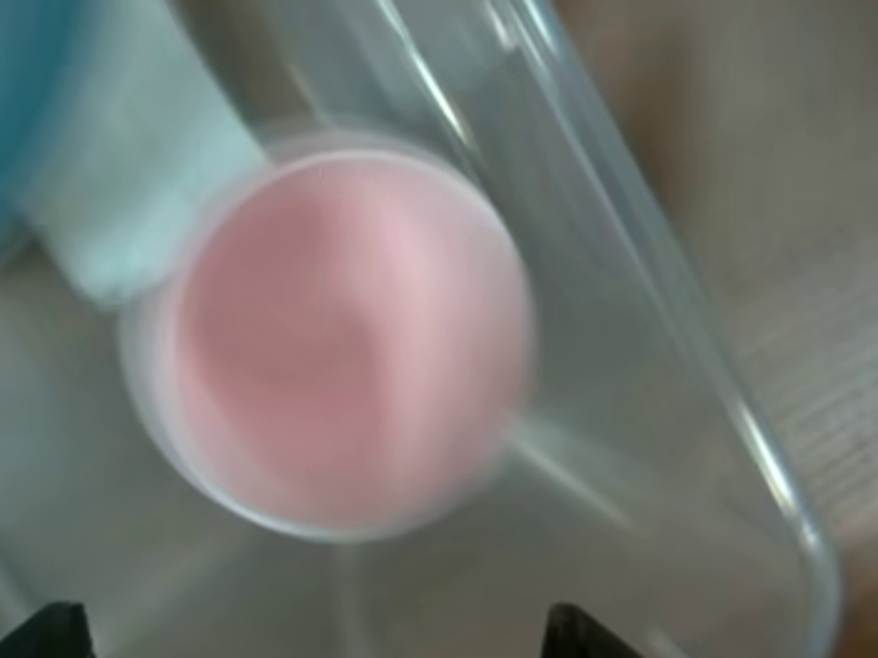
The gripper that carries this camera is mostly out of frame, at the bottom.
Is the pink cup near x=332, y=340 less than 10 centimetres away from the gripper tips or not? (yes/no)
Yes
